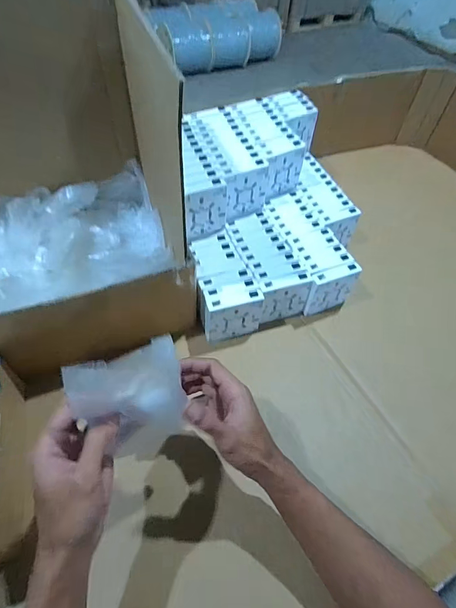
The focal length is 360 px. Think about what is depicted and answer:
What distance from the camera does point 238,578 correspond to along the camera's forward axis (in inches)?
15.59

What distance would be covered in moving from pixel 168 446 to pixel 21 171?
514 mm

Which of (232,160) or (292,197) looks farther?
(292,197)

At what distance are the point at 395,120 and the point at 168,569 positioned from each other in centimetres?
104.3

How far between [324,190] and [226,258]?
268 mm

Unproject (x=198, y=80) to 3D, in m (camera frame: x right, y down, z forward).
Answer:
(-0.192, -1.474, 2.354)

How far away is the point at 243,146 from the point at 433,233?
18.11 inches

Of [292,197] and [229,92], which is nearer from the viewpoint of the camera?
[292,197]

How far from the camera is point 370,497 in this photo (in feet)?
1.478

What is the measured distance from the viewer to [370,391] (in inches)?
21.17

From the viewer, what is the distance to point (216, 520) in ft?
1.399

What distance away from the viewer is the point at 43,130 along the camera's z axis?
1.957 ft

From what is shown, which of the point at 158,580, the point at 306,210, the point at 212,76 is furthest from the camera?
the point at 212,76

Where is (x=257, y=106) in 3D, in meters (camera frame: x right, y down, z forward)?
(0.056, -0.379, 0.685)

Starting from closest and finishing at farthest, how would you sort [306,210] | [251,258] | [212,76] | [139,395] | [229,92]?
1. [139,395]
2. [251,258]
3. [306,210]
4. [229,92]
5. [212,76]

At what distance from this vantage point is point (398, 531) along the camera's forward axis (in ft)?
1.388

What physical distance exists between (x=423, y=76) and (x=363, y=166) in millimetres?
224

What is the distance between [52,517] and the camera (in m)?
0.272

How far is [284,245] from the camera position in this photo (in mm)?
595

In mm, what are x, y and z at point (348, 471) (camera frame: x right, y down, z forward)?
(161, 223, 475)

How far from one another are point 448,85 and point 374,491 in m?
0.914

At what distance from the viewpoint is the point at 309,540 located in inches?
13.91

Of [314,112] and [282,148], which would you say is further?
[314,112]
